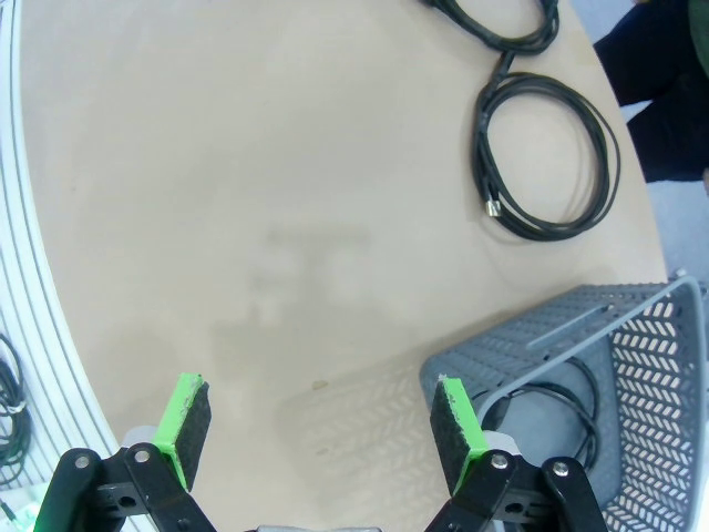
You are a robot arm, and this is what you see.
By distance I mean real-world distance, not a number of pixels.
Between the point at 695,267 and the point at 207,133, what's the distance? 210.1 cm
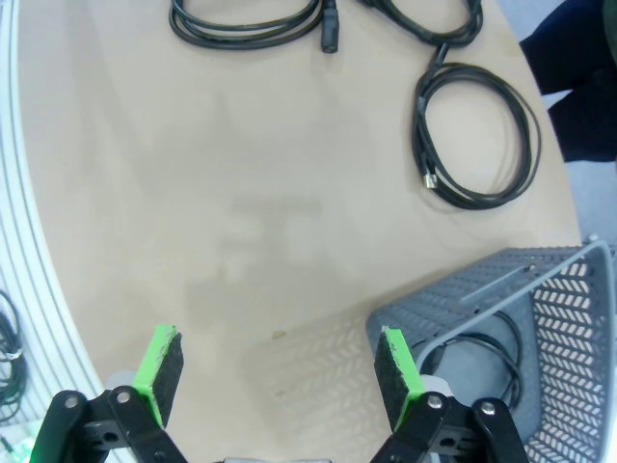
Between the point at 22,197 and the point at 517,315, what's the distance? 68.4 cm
